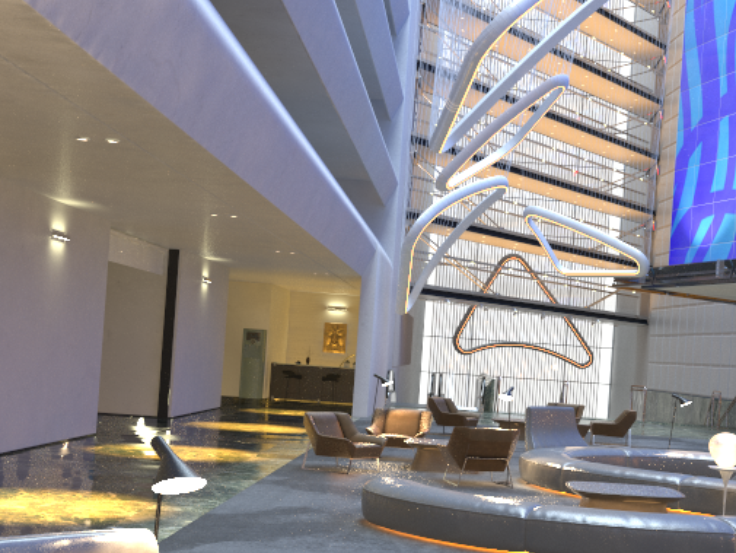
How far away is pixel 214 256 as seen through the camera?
28371mm

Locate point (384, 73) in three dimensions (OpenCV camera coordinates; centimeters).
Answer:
(44, -521, 3375)

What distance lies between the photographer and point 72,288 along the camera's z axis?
19.6m

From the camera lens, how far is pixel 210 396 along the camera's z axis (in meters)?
30.7

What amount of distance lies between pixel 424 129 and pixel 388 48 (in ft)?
42.0

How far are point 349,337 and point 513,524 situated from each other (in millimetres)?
32820

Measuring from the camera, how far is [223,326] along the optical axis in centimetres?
3188

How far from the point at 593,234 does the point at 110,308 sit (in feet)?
54.4

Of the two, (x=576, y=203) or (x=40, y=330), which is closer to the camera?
(x=40, y=330)

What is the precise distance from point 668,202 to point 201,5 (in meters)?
49.4

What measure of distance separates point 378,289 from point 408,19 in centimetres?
1050

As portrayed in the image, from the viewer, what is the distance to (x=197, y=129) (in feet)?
39.4

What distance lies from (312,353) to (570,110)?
17.1 meters

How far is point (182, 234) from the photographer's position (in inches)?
908

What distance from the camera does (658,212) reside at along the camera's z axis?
5935cm

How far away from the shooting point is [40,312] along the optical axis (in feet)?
59.8

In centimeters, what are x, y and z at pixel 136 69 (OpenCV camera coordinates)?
(-168, -150, 974)

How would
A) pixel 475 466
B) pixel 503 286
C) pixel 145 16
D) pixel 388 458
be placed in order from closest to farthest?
pixel 145 16 → pixel 475 466 → pixel 388 458 → pixel 503 286

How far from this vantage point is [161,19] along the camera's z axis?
967cm

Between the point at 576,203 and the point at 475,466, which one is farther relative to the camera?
the point at 576,203

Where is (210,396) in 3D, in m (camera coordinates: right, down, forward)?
(-3.67, 2.82, 30.75)

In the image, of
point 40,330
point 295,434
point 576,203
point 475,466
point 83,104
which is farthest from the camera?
point 576,203
